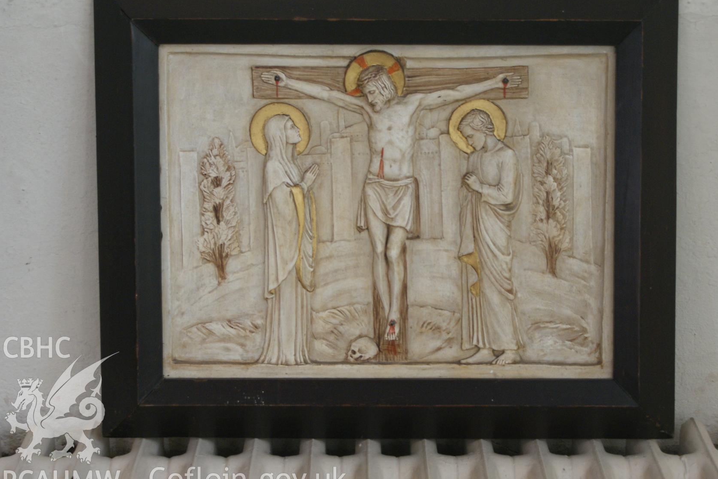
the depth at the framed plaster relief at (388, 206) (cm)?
The camera is 88.6 cm from the framed plaster relief at (388, 206).
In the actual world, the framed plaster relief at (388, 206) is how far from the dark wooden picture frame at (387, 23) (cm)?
Around 19.2 cm.
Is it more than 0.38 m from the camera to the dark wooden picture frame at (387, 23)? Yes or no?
yes
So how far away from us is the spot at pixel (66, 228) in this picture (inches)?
Maybe 35.8 in.
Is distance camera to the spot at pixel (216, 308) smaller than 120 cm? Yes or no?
yes
